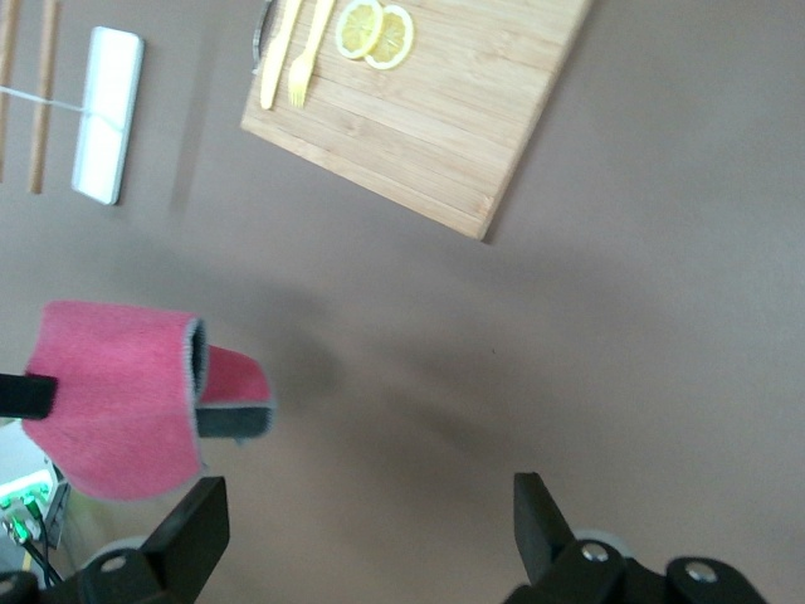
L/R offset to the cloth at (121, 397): left: 18 cm
